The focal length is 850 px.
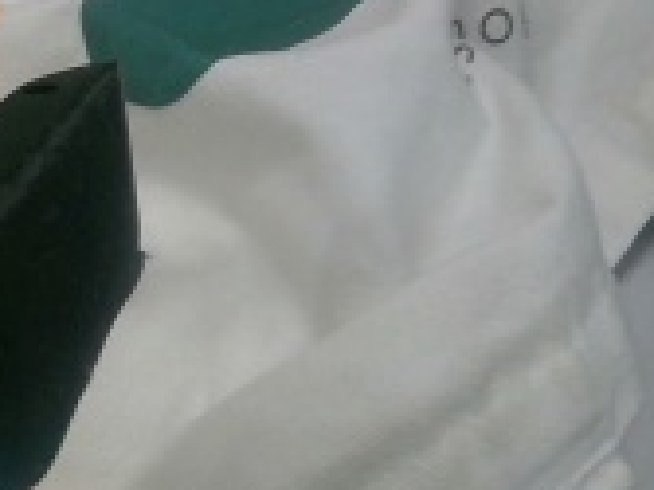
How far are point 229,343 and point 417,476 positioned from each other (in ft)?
0.19

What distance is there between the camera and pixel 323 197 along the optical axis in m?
0.16

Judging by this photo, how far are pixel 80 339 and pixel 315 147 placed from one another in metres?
0.08

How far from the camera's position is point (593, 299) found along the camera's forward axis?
15.4cm

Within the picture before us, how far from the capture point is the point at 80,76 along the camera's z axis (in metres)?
0.10

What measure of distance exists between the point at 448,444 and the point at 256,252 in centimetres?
6.3

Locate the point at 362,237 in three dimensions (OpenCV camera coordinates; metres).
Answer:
(0.007, -0.002, 0.158)

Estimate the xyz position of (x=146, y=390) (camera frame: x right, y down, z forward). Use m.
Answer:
(-0.036, 0.029, 0.174)

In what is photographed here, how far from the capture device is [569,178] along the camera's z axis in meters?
0.16

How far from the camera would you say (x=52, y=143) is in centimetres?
9.0

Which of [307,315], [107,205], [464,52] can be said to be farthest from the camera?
[464,52]

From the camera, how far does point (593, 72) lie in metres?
0.25

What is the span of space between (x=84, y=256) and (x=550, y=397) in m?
0.08

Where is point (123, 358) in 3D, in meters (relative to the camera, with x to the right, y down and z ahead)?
(-0.041, 0.023, 0.176)

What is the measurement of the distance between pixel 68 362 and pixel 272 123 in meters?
0.09

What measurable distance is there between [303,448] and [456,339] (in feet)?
0.10

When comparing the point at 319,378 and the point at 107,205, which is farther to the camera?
the point at 319,378

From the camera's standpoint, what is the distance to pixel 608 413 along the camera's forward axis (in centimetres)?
15.2

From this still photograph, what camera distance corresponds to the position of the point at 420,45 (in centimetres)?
17.5

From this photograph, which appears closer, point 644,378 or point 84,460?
point 84,460

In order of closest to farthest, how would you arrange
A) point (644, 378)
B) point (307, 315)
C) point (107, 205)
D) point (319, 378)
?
point (107, 205) < point (319, 378) < point (307, 315) < point (644, 378)

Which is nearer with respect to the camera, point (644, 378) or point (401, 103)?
point (401, 103)

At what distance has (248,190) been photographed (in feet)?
0.58
